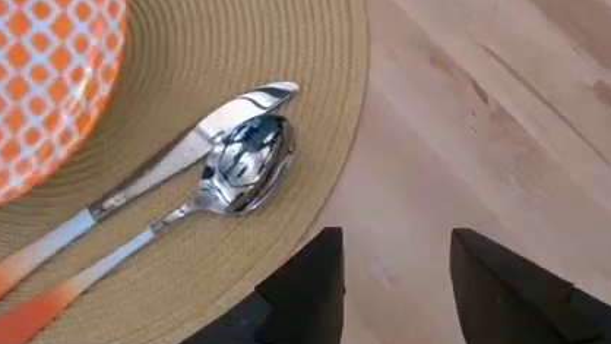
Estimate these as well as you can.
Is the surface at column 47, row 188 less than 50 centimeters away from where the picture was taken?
Yes

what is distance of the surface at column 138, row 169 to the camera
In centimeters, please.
27.2 centimeters

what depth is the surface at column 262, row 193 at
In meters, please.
0.250 meters

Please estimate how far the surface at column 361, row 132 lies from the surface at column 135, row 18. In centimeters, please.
15.6 centimeters

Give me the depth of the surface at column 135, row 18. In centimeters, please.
29.9 centimeters

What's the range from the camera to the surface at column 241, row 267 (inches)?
10.0 inches

